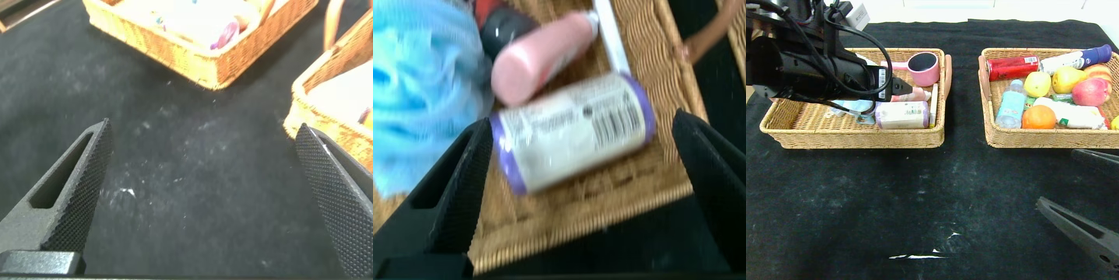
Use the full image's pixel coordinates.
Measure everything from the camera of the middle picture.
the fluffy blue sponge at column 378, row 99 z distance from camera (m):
0.126
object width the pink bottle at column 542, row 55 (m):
0.036
